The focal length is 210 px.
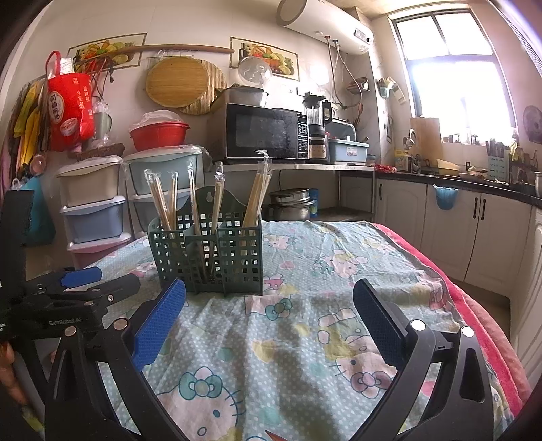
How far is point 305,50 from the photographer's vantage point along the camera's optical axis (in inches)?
51.54

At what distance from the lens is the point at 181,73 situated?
906 mm

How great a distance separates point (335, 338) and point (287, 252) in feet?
0.87

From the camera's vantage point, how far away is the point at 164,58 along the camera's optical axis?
836 millimetres

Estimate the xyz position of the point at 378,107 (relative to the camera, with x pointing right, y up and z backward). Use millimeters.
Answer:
(997, 1048, -1485)

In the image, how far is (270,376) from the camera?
15.8 cm

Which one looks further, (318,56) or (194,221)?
(318,56)

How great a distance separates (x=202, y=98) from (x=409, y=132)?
152.4 cm

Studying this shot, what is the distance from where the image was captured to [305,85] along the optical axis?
1.39 metres

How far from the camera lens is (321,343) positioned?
0.20m

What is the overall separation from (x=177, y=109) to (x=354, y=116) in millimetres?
1497

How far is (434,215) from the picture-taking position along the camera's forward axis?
104.3cm

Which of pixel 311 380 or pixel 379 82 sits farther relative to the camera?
pixel 379 82

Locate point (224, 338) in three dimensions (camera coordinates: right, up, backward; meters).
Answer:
(-0.052, -0.134, -0.212)

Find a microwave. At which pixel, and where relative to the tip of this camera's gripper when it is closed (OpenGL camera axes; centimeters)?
(267,135), offset (-0.9, 45.5, -80.6)

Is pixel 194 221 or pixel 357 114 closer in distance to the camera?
pixel 194 221

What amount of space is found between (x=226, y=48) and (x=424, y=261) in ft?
5.06

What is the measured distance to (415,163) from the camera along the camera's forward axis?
141.2cm
